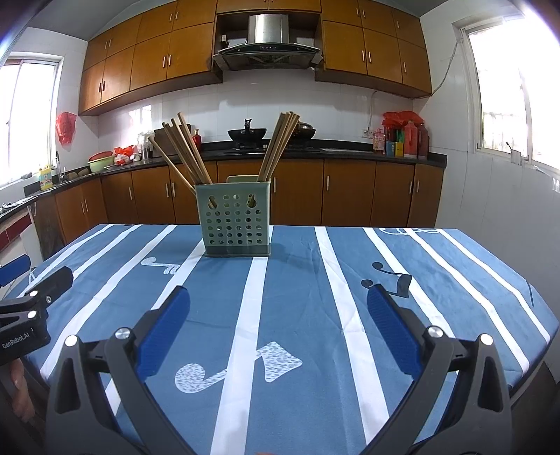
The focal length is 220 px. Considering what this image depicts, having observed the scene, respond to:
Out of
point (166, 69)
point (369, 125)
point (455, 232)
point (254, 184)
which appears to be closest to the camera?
point (254, 184)

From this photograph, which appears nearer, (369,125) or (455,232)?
(455,232)

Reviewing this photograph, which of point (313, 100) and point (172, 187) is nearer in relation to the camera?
point (172, 187)

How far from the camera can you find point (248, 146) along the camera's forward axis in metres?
1.627

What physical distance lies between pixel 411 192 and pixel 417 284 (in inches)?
61.31

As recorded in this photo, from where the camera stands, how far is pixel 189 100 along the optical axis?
66.96 inches

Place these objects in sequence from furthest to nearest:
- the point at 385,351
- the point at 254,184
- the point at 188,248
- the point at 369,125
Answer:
the point at 369,125
the point at 188,248
the point at 254,184
the point at 385,351

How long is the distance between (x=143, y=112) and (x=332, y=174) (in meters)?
2.011

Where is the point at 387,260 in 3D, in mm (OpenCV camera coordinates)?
(218, 64, 389)

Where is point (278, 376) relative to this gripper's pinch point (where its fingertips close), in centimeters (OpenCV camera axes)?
(-0.2, 11.2, 5.0)

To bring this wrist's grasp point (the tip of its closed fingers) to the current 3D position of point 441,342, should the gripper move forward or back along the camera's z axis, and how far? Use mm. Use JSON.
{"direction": "back", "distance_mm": 74}

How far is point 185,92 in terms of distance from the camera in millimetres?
1663

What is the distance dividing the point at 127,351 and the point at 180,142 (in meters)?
0.308

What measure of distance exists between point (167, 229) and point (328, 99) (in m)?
1.908

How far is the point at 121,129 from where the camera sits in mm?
1730

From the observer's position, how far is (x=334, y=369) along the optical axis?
0.604 feet

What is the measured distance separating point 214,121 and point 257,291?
1945mm

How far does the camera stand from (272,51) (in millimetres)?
1231

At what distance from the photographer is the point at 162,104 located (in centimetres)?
168.7

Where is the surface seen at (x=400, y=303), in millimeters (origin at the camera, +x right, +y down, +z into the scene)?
(180, 111, 268)

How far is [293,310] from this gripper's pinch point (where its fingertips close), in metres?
0.162

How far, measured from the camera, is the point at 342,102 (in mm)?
1764

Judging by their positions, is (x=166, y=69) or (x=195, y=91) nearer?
(x=166, y=69)

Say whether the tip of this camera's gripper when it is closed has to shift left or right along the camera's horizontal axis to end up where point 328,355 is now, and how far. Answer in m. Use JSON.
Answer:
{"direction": "right", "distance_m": 0.053}

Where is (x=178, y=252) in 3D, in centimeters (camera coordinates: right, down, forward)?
(-21.0, 5.0, 41.3)

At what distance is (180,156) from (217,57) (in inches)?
62.74

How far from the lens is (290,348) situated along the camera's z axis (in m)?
0.215
